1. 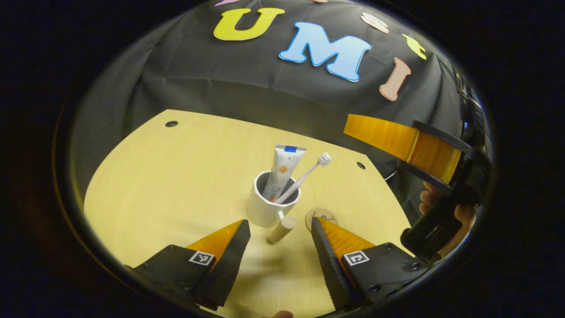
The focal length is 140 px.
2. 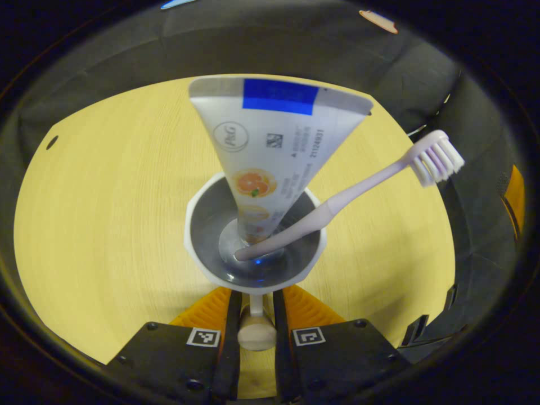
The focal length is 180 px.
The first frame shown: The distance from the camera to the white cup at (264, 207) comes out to 22 cm.
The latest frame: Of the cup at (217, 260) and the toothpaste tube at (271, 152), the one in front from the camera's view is the toothpaste tube.
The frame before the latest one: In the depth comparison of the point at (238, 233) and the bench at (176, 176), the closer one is the point at (238, 233).
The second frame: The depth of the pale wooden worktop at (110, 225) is 18 cm.
